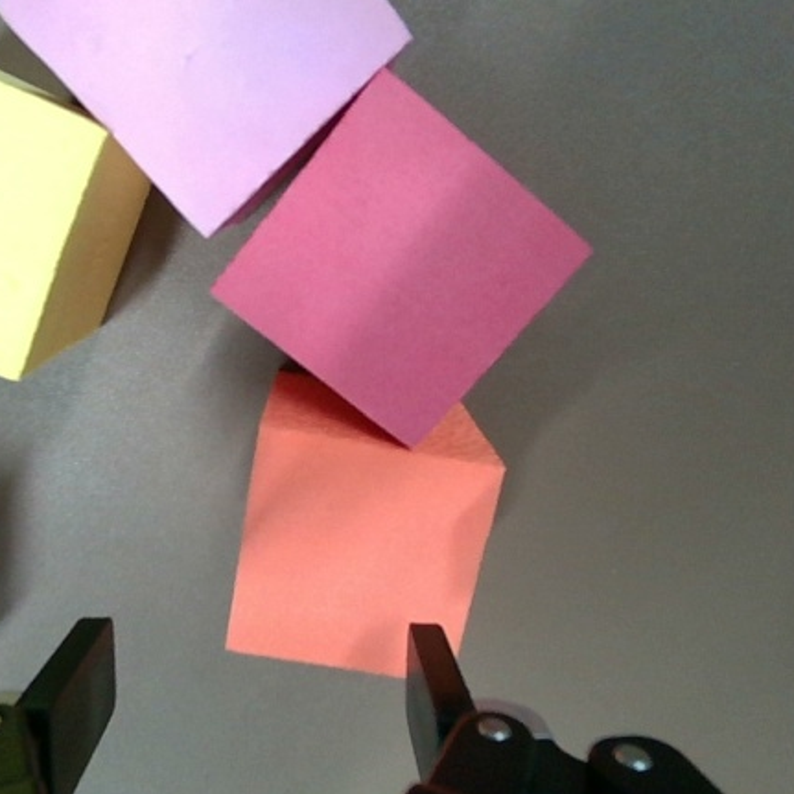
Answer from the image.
### Estimate the left/right move needed to align the gripper with the orange block seen at (x=358, y=542).
right by 2.4 centimetres

### Estimate the left/right move needed to align the gripper with the dark pink block seen at (x=400, y=260).
right by 3.1 centimetres

### How far ahead of your fingertips is the orange block seen at (x=358, y=542), counting only the way the gripper faces?
around 1.3 centimetres

